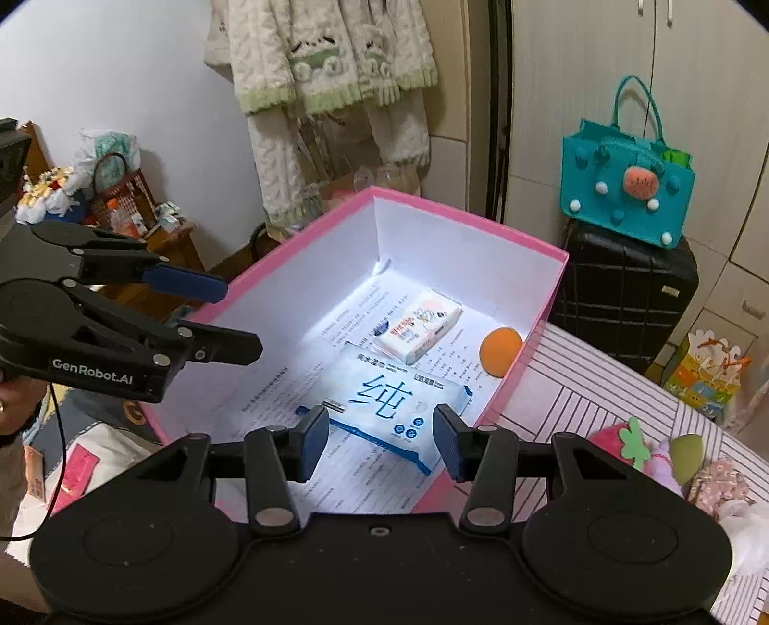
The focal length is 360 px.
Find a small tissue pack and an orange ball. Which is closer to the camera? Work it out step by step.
Small tissue pack: pixel (417, 332), depth ~ 32.3 cm
Orange ball: pixel (500, 357), depth ~ 29.3 cm
Compare the depths: 29.3 < 32.3
Closer: orange ball
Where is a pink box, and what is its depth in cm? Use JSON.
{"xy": [543, 308], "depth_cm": 21.8}
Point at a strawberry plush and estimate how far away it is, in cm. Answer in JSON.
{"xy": [620, 445], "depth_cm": 21.6}
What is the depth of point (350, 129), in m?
1.149
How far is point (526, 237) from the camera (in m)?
0.268
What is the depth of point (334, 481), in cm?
26.0
